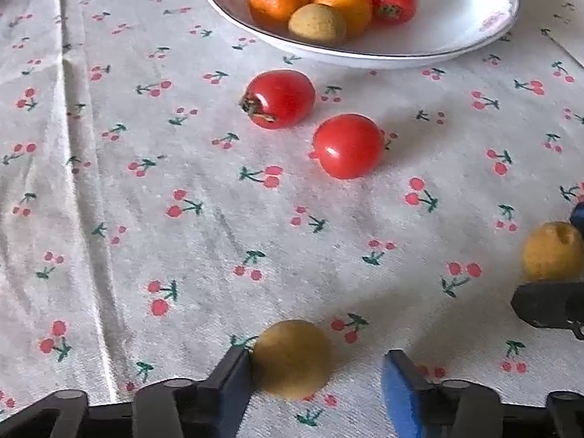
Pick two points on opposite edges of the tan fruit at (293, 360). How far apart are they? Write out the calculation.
Physical span ≈ 2.4 cm
Edge pixels: (288, 320), (298, 398)
Apparent span = √((298 − 288)² + (398 − 320)²) = 79 px
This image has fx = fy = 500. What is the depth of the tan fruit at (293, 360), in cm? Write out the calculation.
Depth = focal length × physical span / apparent span = 500 × 2.4 / 79 = 15.2 cm
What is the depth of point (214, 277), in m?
0.180
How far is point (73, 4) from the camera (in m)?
0.286
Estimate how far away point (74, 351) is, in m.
0.161
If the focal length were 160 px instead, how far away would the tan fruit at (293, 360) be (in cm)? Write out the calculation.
Depth = focal length × physical span / apparent span = 160 × 2.4 / 79 = 4.9 cm
